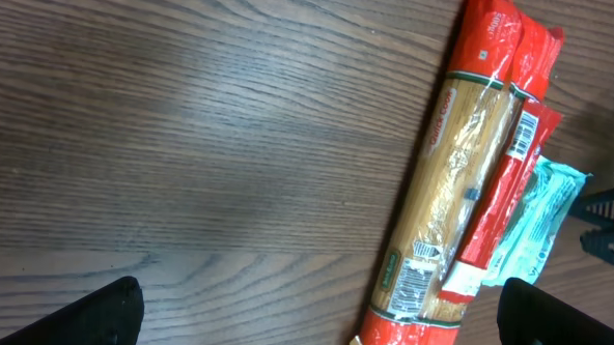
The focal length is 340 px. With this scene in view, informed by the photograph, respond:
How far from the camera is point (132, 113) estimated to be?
0.606 ft

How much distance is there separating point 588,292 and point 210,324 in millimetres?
425

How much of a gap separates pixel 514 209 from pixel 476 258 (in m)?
0.05

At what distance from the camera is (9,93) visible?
0.17 meters

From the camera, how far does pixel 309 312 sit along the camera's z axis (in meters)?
0.25

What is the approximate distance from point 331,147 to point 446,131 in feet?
0.27

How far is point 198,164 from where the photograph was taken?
202 mm

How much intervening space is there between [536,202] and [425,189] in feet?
0.38

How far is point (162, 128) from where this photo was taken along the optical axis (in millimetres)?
191

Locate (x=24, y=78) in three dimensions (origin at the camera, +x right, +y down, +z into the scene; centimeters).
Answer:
(-13.7, -4.6, 16.6)

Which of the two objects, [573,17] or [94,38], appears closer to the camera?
[94,38]

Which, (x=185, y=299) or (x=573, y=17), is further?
(x=573, y=17)

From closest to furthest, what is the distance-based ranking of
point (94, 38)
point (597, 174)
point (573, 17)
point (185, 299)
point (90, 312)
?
1. point (90, 312)
2. point (94, 38)
3. point (185, 299)
4. point (573, 17)
5. point (597, 174)

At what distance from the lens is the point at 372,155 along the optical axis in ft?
0.79

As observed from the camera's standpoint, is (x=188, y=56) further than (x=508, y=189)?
No

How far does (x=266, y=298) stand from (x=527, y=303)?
0.19 metres

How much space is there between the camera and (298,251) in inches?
9.37

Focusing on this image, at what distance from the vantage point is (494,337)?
33.8cm

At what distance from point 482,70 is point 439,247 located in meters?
0.13

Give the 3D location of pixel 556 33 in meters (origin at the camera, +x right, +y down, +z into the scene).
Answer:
(0.191, -0.107, 0.252)

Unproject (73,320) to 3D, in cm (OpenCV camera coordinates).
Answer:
(-4.7, 3.0, 6.8)

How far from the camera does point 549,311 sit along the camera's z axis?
0.235 feet

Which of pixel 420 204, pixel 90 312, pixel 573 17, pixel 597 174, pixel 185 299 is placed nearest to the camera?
pixel 90 312
